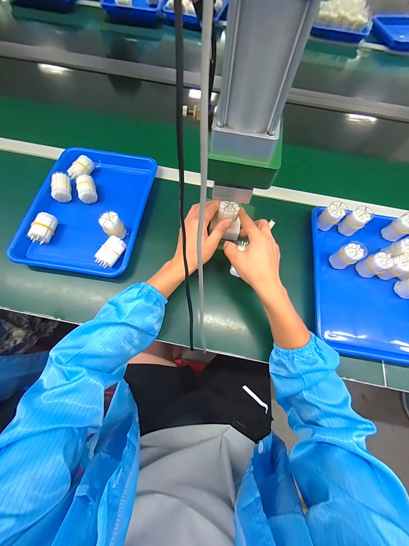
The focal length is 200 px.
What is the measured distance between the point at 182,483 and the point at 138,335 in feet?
0.747

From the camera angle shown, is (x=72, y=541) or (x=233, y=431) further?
(x=233, y=431)

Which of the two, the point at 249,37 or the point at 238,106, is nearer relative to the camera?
the point at 249,37

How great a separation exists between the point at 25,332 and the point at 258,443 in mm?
703

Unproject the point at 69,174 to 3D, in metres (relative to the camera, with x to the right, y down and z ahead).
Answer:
(-0.326, -0.236, 0.478)

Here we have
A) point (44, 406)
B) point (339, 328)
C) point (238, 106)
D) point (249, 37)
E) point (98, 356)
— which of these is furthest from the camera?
point (339, 328)

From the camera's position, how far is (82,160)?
1.595 ft

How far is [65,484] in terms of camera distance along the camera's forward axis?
207mm

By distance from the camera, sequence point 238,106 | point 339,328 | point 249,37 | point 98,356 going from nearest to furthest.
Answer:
point 249,37, point 238,106, point 98,356, point 339,328

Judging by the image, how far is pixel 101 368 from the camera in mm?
304

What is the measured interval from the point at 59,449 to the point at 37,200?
48.4 centimetres

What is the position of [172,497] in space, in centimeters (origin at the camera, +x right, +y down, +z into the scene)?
(-4.3, 29.9, 26.3)

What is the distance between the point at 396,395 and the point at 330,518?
1253mm

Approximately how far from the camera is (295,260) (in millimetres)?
496

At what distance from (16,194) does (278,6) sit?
1.155m

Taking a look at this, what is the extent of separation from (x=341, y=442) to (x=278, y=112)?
393mm

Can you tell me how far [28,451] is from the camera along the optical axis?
0.205 metres

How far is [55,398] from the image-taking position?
0.243 m

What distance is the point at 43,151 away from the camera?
0.903 meters

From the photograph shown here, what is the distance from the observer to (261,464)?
0.393 meters

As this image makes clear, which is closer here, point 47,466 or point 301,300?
point 47,466

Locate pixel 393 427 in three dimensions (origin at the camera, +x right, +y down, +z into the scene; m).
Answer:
(0.969, 0.794, 1.022)

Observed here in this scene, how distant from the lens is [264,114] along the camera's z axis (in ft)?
0.661
